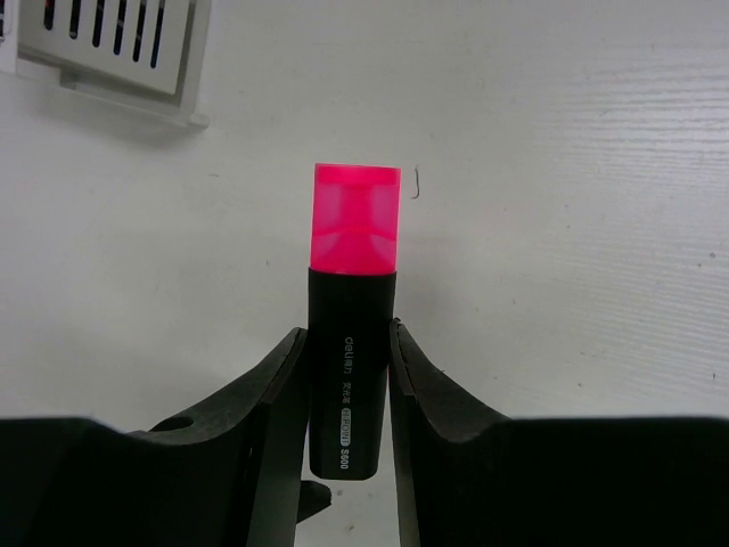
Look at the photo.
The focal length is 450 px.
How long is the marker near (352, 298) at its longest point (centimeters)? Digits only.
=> 10.3
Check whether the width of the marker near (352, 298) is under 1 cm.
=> no
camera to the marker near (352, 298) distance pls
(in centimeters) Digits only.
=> 13.7
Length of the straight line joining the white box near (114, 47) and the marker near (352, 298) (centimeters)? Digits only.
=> 24.1
